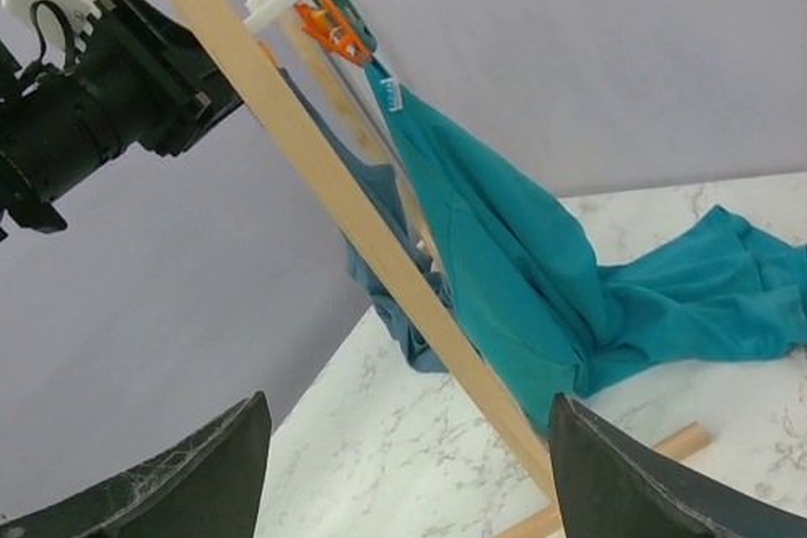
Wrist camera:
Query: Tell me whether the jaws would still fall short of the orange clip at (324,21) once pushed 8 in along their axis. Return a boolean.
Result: true
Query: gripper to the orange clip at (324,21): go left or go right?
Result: left
